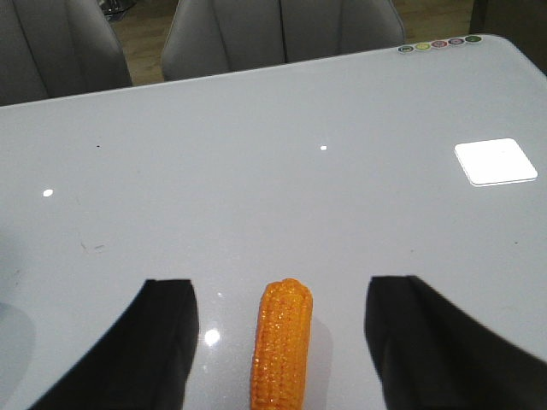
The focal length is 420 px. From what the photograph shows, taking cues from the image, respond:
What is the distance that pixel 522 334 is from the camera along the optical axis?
353 millimetres

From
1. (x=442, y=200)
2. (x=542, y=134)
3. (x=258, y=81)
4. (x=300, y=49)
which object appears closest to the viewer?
(x=442, y=200)

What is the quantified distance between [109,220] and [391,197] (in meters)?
0.342

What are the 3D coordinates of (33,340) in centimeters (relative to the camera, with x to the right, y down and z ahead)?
(-23.1, 14.2, 41.4)

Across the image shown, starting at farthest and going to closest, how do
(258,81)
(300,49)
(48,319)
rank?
(300,49) → (258,81) → (48,319)

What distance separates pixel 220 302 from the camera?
0.416 m

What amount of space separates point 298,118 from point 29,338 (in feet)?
1.429

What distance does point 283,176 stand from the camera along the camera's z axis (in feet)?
1.777

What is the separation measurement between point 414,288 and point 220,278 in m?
0.351

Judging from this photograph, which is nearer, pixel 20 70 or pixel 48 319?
pixel 48 319

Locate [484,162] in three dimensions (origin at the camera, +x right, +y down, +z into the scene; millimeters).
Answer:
(256, -39, 508)

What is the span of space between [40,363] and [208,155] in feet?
1.050

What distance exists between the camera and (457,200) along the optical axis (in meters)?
0.470

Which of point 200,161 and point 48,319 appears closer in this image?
point 48,319

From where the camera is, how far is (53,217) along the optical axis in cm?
54.4

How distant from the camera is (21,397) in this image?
373mm

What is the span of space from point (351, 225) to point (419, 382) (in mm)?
394

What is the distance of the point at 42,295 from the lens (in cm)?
45.3

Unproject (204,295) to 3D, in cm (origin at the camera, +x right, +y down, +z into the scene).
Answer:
(-6.7, 10.1, 42.5)

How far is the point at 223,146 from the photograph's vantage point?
23.84 inches

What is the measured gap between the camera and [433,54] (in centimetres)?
71.2

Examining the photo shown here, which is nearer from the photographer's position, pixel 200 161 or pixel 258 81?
pixel 200 161

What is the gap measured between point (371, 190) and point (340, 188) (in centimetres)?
3.6
